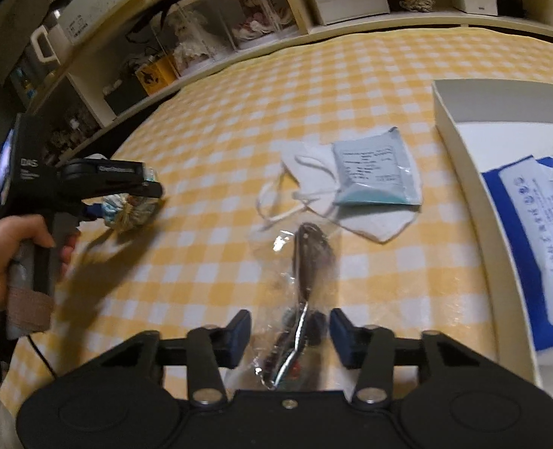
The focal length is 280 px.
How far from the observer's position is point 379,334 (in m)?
0.085

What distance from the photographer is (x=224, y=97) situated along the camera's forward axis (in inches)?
17.84

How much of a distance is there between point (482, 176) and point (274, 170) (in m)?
0.194

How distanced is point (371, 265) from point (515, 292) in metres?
0.100

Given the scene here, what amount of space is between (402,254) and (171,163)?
31.8 cm

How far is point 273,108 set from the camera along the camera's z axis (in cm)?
36.1

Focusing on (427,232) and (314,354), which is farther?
(427,232)

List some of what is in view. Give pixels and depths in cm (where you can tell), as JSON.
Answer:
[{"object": "pouch", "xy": [130, 211], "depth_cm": 27.6}, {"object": "blue-and-white pack", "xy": [538, 249]}, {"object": "pale blue packet", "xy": [372, 170], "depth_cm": 22.0}, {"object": "white mask", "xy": [324, 181], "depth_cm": 24.3}, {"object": "white box", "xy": [448, 109]}]

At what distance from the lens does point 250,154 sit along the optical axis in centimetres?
31.0

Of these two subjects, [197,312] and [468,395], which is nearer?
[468,395]

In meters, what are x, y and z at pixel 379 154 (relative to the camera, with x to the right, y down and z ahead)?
(0.090, -0.063, 0.230)

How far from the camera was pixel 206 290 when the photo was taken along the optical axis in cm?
21.3

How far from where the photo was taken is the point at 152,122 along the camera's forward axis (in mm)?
520

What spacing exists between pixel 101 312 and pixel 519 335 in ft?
1.082

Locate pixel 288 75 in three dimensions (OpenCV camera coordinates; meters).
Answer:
(0.017, -0.251, 0.422)

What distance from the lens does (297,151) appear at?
279mm

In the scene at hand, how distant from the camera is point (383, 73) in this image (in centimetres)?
33.4

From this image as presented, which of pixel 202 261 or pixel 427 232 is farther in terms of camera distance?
pixel 202 261
